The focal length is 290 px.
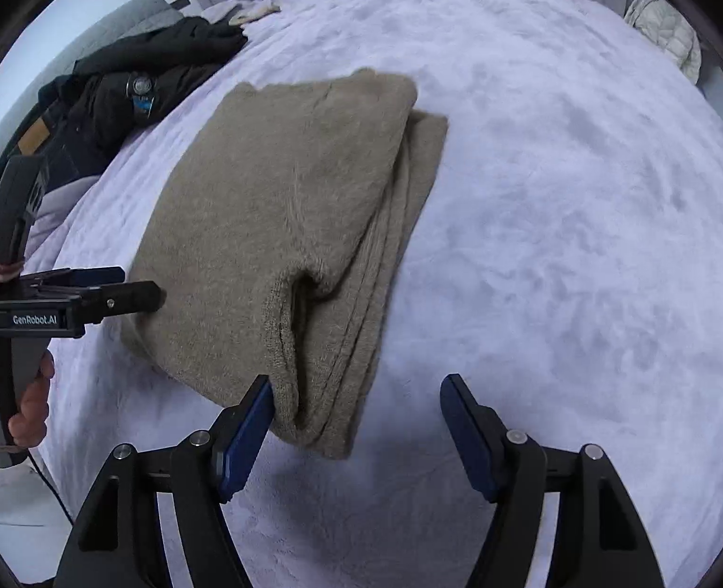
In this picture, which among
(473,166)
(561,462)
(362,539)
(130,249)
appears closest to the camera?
(561,462)

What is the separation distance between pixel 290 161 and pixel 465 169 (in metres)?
0.11

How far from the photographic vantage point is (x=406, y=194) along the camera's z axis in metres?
0.16

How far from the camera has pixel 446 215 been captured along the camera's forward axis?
0.529 ft

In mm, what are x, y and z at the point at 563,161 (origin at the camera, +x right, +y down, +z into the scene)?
(143, -95, 154)

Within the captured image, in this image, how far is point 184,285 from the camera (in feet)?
0.48

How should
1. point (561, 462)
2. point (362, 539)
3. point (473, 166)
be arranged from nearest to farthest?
point (561, 462) < point (362, 539) < point (473, 166)

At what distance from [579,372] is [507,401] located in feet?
0.15

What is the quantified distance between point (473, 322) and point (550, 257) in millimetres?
61

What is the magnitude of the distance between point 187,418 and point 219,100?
1.345 ft

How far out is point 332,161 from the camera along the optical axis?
15.2 centimetres

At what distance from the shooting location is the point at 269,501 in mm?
133

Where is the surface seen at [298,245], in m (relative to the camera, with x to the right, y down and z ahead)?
(-0.031, -0.023, 0.138)

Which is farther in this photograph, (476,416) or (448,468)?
(448,468)

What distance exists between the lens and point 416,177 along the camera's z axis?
167 millimetres

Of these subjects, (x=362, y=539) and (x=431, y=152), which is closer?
(x=362, y=539)

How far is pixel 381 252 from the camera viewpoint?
14.8 centimetres

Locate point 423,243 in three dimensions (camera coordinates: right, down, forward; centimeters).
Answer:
(3.5, -2.8, 15.9)

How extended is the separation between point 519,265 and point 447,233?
0.146 feet

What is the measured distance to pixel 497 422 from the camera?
3.10 inches

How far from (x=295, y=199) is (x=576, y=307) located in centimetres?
16.4

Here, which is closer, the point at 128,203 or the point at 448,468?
the point at 448,468

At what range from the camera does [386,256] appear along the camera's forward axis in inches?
5.91
